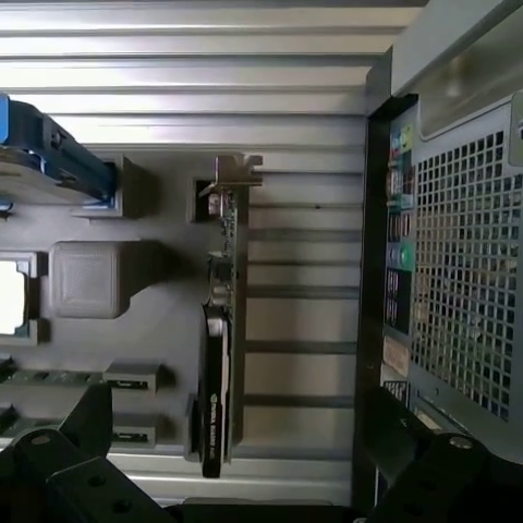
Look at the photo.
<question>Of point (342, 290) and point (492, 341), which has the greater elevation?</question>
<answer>Point (492, 341).</answer>
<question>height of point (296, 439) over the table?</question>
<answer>Roughly 0.0 centimetres.</answer>
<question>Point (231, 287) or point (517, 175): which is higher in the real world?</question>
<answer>Point (517, 175).</answer>
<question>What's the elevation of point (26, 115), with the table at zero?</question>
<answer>Roughly 16.1 centimetres.</answer>
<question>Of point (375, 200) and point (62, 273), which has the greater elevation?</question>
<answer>Point (62, 273).</answer>
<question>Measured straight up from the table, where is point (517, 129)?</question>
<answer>Roughly 15.6 centimetres.</answer>
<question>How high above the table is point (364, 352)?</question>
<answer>Roughly 1.7 centimetres.</answer>
